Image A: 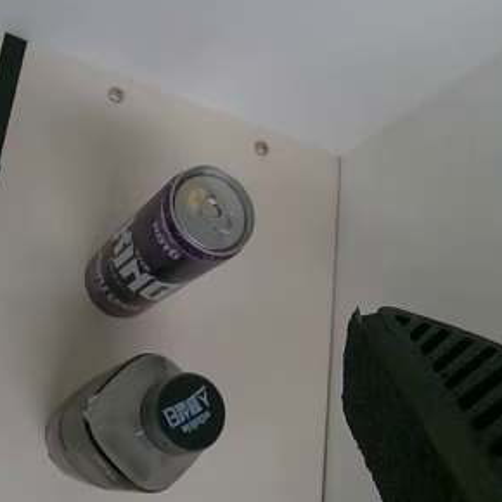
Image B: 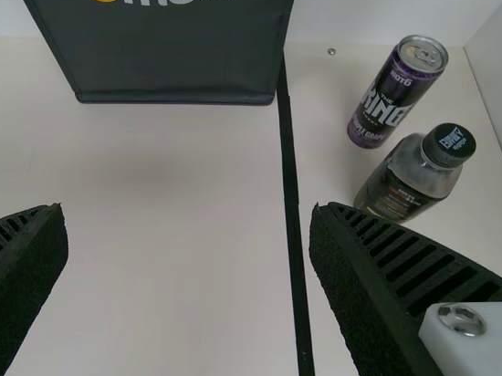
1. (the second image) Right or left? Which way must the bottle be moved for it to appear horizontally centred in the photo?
left
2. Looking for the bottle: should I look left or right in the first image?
left
